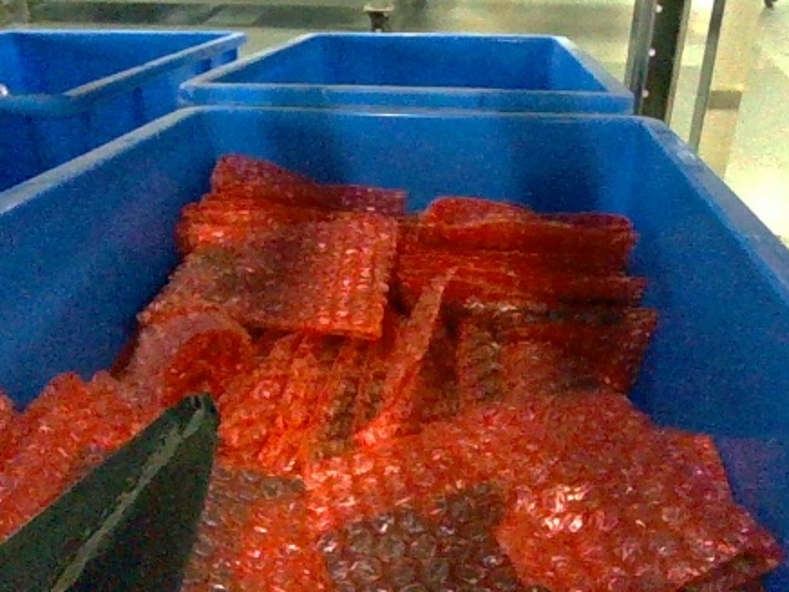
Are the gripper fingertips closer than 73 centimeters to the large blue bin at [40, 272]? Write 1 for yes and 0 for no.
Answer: 1
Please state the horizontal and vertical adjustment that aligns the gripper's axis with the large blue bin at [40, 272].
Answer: left 20.3 centimeters, down 11.3 centimeters
